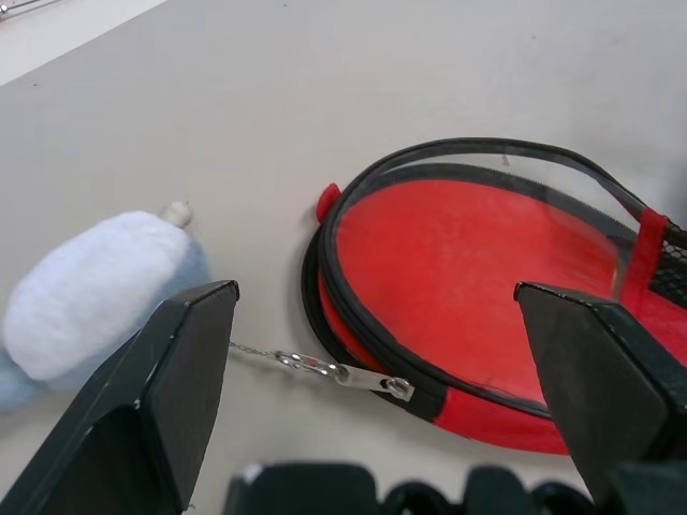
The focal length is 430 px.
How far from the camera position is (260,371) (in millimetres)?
181

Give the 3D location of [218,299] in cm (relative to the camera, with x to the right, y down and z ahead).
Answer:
(-2.6, 0.8, 8.8)

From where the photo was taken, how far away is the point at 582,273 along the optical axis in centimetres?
19.5

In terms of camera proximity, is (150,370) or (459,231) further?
(459,231)

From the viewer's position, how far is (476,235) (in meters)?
0.21

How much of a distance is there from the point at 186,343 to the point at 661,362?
75mm

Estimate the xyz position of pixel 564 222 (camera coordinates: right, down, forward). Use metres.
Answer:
(0.116, -0.019, 0.221)

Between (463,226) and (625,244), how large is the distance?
0.265ft

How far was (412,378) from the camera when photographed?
154 mm

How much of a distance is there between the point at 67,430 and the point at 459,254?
0.18 metres

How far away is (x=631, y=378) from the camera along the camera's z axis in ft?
0.21

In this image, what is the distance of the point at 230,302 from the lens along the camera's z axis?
9.8 centimetres

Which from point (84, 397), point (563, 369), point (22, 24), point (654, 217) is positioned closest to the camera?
point (84, 397)

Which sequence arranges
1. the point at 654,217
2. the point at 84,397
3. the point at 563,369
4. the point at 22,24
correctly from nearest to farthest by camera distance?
1. the point at 84,397
2. the point at 563,369
3. the point at 654,217
4. the point at 22,24

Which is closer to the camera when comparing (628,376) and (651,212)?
(628,376)

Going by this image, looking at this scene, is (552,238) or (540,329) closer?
(540,329)

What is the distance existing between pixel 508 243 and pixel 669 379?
0.16 metres

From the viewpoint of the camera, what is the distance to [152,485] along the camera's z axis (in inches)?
2.52

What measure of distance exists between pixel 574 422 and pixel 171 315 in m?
0.07

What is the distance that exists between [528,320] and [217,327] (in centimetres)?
7.0

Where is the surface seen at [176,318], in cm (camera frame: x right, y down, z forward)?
(-2.9, 1.0, 7.2)

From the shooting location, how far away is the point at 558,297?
8.5cm

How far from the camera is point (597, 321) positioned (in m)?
0.07
